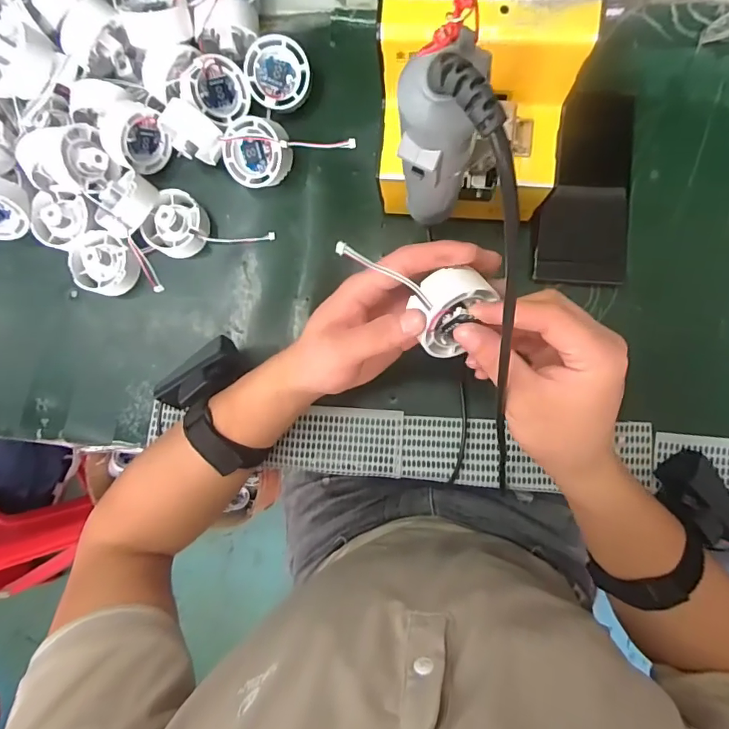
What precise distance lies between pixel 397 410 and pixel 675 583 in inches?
8.87

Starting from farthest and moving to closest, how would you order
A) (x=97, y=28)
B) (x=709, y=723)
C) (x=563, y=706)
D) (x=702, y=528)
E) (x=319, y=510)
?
(x=319, y=510), (x=97, y=28), (x=702, y=528), (x=709, y=723), (x=563, y=706)

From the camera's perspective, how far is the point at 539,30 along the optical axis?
262 millimetres

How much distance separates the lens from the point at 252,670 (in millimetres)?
286

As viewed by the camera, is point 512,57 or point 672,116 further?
point 672,116

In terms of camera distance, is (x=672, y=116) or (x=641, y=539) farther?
(x=672, y=116)

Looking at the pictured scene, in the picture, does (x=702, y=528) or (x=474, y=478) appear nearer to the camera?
(x=702, y=528)

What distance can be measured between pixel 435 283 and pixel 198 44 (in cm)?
31.1

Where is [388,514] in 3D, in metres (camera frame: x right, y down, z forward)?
(0.028, 0.174, 0.551)

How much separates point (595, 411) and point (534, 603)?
0.487ft

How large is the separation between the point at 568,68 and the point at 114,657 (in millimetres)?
457

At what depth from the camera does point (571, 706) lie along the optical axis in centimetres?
24.0

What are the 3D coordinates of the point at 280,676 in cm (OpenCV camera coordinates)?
(-4.7, 17.4, 26.3)

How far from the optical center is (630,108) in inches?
14.87

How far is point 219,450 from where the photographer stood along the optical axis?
1.137 ft

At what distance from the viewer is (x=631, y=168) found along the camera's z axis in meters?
0.393

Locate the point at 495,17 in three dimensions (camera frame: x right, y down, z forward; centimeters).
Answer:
(7.4, -19.5, 26.6)

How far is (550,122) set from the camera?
0.323m

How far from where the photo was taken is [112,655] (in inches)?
11.67

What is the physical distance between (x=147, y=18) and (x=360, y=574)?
0.471m

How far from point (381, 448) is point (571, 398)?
18.1 centimetres

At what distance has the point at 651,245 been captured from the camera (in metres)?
0.392

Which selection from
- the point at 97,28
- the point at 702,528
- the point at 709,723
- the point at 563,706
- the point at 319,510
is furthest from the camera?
the point at 319,510
